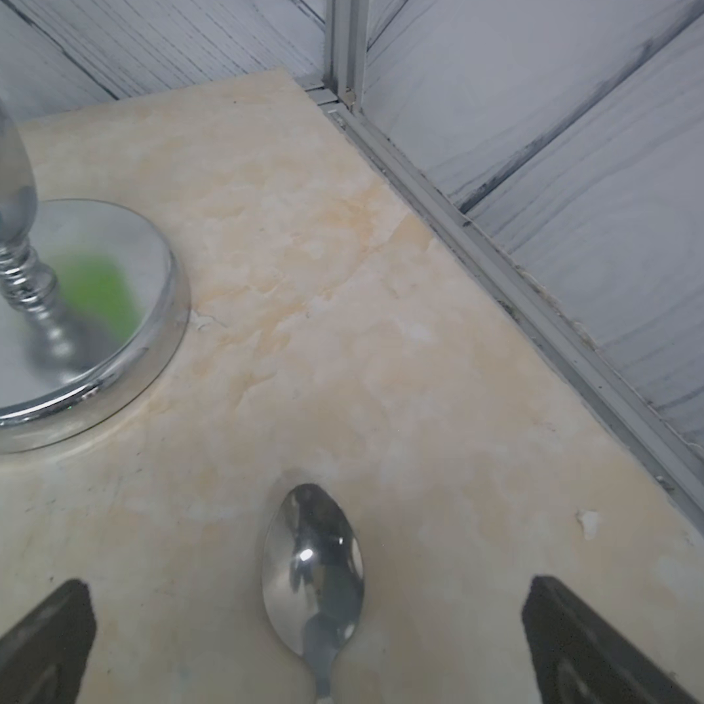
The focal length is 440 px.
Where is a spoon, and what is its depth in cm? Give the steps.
Position in the image: (312, 571)
Edge pixels: (262, 594), (363, 592)
Apparent size = sqrt((363 - 262)**2 + (594 - 592)**2) = 101 px
True size ~ 3.5 cm
Distance = focal length * true size / apparent size = 440 * 3.5 / 101 = 15.2 cm
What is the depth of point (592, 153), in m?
0.267
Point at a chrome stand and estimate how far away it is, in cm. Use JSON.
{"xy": [15, 353], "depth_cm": 19.4}
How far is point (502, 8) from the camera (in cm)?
29.3
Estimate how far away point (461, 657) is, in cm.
14.8
